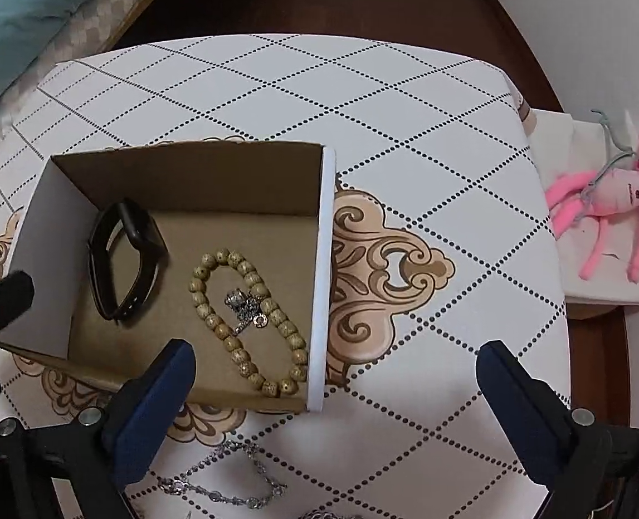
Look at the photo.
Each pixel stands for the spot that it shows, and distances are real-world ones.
- measured distance pixel (152, 351) to pixel (359, 114): 9.0 inches
- pixel (190, 238) camera distance: 8.4 inches
- closer: pixel (243, 445) or pixel (448, 3): pixel (243, 445)
- pixel (277, 390) to pixel (448, 3) dist: 62.8 inches
- pixel (277, 390) observed depth: 7.0 inches
- sensor-to-pixel (560, 216) distance: 19.0 inches
